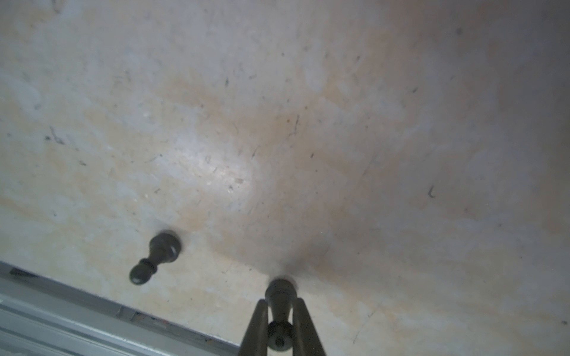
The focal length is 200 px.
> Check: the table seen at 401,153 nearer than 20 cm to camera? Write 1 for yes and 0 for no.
1
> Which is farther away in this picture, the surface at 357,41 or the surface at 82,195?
It's the surface at 82,195.
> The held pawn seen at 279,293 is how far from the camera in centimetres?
Its depth is about 10 cm.
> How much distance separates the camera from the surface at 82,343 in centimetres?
Approximately 14 cm.
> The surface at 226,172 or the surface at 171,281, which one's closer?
That's the surface at 226,172.
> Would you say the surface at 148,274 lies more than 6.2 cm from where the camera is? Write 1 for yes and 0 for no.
1
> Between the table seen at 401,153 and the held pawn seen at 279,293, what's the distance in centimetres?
Estimated: 8 cm.
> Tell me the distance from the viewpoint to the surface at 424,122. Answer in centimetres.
Approximately 7 cm.
